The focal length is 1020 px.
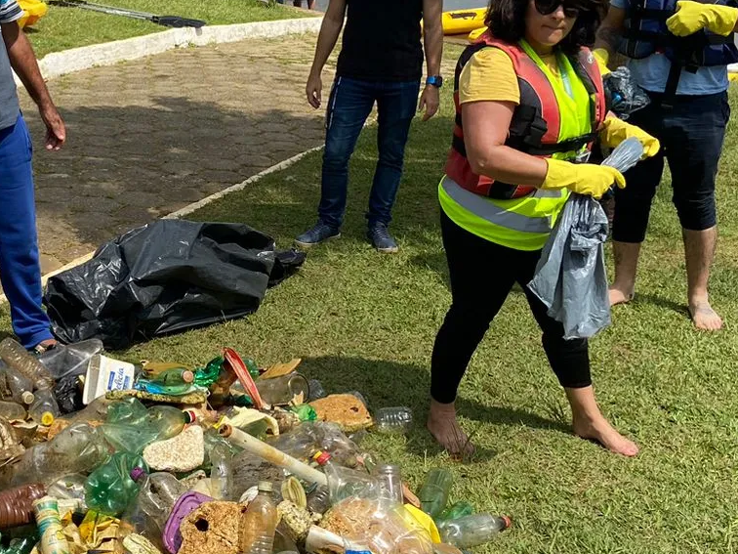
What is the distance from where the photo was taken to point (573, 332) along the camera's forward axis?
11.9 feet

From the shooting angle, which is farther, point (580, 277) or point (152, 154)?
point (152, 154)

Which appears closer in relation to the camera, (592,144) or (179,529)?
(179,529)

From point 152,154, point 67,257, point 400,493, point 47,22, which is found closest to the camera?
point 400,493

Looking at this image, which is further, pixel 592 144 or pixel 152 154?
pixel 152 154

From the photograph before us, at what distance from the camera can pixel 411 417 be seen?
166 inches

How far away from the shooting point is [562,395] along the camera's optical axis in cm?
449

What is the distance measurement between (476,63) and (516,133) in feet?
0.85

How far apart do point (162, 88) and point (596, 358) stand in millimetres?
5957

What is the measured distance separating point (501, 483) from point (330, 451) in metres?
0.64

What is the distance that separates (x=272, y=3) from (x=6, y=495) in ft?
43.0

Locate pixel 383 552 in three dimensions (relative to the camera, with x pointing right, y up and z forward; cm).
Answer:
(3, -82, 313)

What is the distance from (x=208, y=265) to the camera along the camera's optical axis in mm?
4746

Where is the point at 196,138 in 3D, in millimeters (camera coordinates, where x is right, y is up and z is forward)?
(-1373, 1106, 7973)

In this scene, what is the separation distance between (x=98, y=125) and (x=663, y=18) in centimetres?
490

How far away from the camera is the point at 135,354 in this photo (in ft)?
14.9

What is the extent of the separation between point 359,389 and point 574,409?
0.88 metres

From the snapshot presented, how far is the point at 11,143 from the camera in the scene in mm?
3966

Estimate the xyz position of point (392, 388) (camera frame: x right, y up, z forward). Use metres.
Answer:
(0.09, -0.47, 4.44)

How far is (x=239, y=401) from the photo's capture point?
391cm

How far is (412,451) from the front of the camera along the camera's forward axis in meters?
3.99

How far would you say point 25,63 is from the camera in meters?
4.07

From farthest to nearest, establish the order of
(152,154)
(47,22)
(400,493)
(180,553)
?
1. (47,22)
2. (152,154)
3. (400,493)
4. (180,553)
